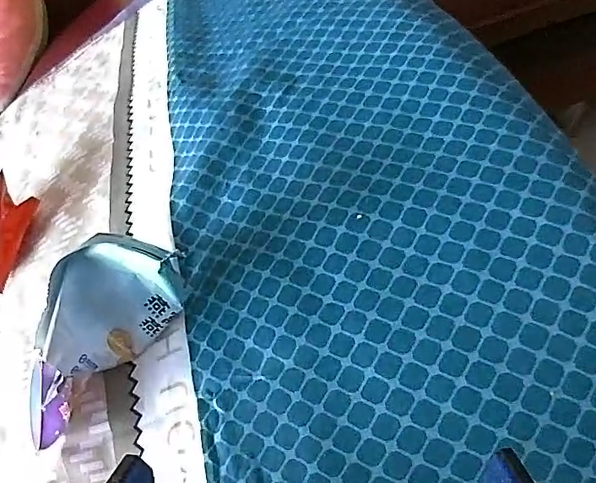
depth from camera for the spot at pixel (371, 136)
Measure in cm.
About 27.7 centimeters
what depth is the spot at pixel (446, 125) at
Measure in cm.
About 25.9 centimeters
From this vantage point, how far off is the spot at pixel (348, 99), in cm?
About 30.1 centimeters
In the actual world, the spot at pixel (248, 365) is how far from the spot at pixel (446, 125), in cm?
About 15.7 centimeters
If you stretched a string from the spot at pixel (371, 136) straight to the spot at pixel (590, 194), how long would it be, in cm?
About 11.9 centimeters
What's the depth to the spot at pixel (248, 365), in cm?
About 23.5 centimeters
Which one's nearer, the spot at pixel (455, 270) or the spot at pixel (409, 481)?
The spot at pixel (409, 481)
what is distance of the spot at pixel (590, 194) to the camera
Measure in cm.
About 20.7 centimeters
